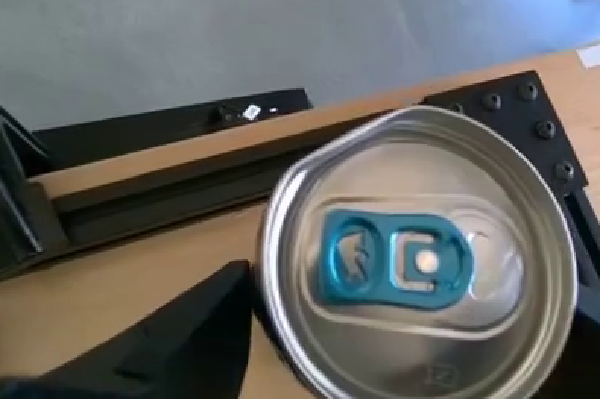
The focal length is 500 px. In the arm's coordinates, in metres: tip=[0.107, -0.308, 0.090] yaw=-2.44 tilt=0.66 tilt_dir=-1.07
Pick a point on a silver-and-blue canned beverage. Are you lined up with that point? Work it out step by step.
Silver-and-blue canned beverage: at (416, 267)
Where the gripper would land if it went straight down: (391, 284)
Gap right in the image ≈ -0.003 m
Gap up in the image ≈ 0.000 m
Image right, in the arm's axes = (cos(yaw), sin(yaw)) = (cos(-2.44), sin(-2.44)) = (-0.764, -0.645)
Image up, in the arm's axes = (-sin(yaw), cos(yaw)) = (0.645, -0.764)
Move = gap right × image right + gap up × image up = -0.003 × (-0.764, -0.645) + 0.000 × (0.645, -0.764) = (0.002, 0.002) m
Target = tip + move = (0.107, -0.308) + (0.002, 0.002) = (0.109, -0.306) m
Distance to move = √(0.002² + 0.002²) = 0.003 m
Lined up (within 0.02 m)? 0.003 < 0.02, so yes
